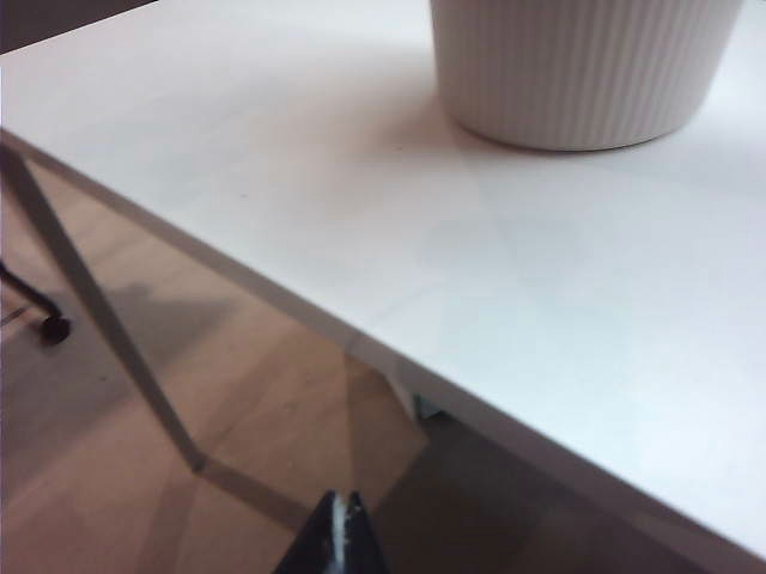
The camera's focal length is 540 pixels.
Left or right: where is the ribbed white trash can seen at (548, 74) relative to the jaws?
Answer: right
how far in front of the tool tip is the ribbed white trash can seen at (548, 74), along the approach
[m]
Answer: 0.270 m
